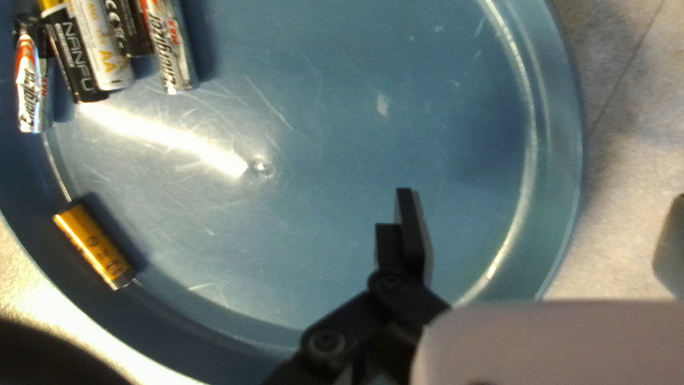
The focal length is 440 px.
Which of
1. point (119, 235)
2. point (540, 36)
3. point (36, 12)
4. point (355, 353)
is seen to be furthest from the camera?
point (119, 235)

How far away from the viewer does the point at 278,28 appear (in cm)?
16.8

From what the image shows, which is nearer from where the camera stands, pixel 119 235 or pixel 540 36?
pixel 540 36

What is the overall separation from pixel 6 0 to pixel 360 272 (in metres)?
0.19

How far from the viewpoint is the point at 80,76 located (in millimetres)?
186

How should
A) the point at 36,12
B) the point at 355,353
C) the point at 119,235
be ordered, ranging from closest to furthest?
the point at 355,353, the point at 36,12, the point at 119,235

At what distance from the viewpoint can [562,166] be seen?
6.71 inches

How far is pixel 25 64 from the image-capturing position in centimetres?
18.6

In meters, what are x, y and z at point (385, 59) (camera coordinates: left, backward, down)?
(-0.017, -0.166, -0.051)

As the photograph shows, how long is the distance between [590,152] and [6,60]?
252 mm

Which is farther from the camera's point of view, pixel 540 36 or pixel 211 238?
pixel 211 238

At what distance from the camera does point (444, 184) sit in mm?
185

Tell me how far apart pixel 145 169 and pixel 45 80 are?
2.17 inches

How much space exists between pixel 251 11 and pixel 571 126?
0.13m

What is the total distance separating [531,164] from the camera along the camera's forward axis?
17.7 centimetres

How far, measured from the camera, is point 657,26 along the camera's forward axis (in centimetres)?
14.7

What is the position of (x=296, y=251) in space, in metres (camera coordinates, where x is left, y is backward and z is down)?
(0.022, -0.216, 0.029)

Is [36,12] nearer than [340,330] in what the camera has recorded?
No

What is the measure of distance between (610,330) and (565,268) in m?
0.14

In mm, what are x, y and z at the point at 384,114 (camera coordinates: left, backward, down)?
(-17, -176, -32)

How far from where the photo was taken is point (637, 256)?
18.6 cm

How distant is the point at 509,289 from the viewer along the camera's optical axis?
0.20m

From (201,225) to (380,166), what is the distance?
96 millimetres
